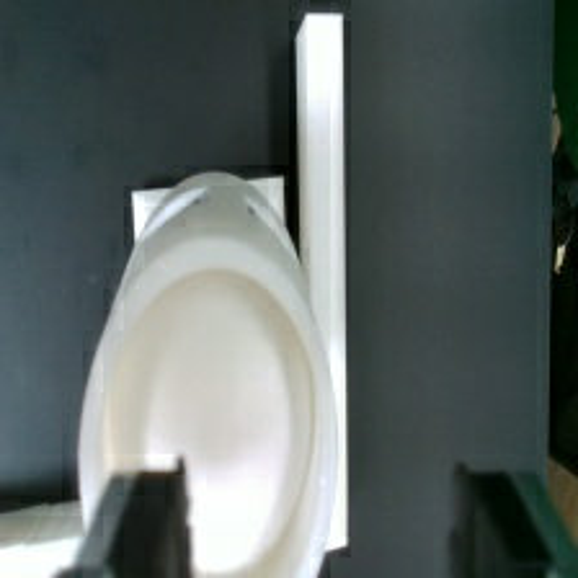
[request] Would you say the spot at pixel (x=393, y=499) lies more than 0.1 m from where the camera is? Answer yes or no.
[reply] yes
